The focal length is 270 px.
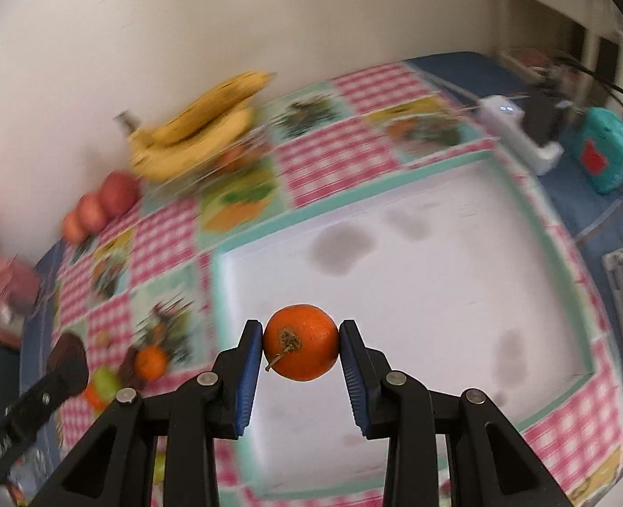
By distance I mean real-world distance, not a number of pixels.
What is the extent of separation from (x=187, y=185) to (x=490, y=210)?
0.339 metres

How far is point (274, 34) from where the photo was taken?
1.016 ft

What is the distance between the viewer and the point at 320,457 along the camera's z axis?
6.82 inches

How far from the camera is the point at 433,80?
1.070 ft

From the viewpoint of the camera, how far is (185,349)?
0.251 m

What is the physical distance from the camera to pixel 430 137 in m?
0.271

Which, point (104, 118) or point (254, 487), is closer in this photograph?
point (254, 487)

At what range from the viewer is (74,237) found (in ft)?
1.271

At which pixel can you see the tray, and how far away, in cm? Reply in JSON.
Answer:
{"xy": [410, 264], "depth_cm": 22.1}

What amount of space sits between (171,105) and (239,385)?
45.4cm

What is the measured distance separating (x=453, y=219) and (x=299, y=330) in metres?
0.194

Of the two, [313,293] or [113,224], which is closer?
[313,293]

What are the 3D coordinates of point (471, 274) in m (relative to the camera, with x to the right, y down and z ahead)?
(0.135, 0.017, 0.202)

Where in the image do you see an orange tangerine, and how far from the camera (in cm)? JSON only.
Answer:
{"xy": [301, 342], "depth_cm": 9.9}

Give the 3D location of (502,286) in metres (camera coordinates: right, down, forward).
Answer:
(0.163, 0.027, 0.189)

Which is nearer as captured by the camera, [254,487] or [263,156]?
[254,487]

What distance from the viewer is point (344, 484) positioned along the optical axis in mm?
157

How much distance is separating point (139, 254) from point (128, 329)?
0.106m

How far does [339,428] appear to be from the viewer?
181 millimetres
